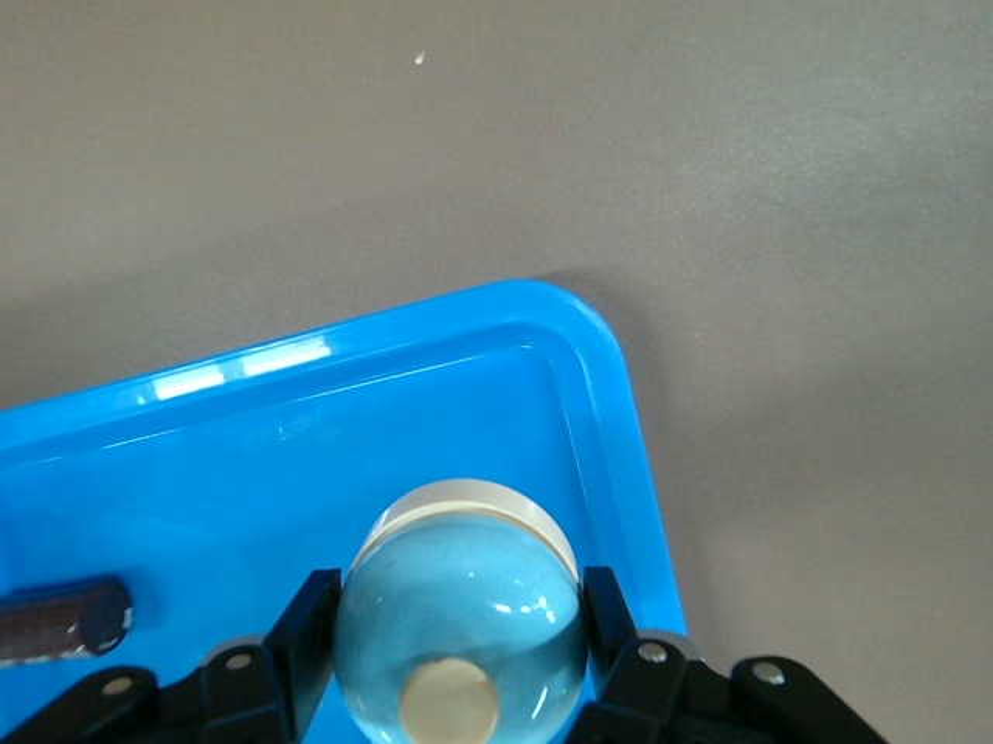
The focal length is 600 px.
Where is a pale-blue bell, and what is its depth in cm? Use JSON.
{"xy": [458, 620], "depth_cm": 12.4}
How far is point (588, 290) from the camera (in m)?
0.227
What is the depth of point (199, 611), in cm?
26.0
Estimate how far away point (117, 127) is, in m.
0.239
